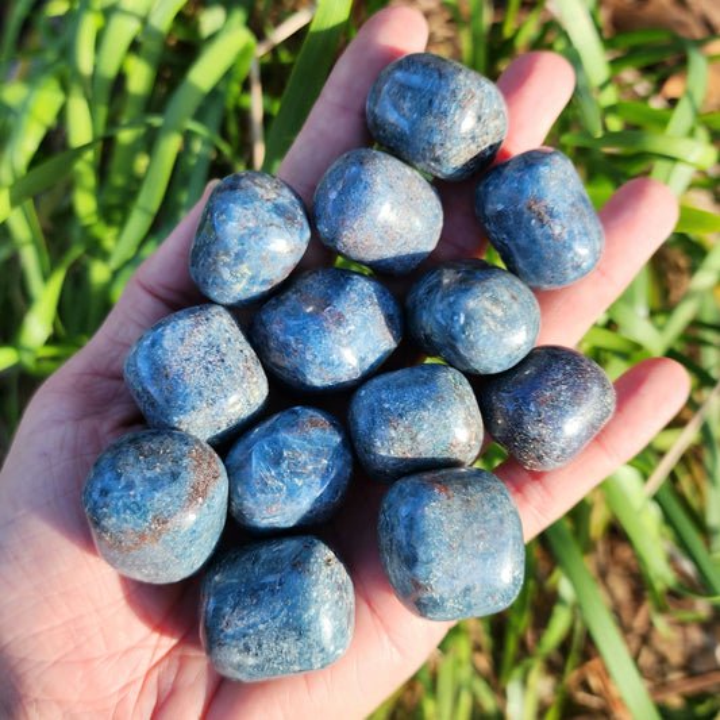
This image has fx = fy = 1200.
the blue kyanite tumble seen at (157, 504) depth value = 245 mm.
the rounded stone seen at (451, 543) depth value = 246 mm.
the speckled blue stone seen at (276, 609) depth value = 245 mm.
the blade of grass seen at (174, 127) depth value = 295 mm.
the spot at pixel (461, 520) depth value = 247 mm.
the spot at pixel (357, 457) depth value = 271 mm.
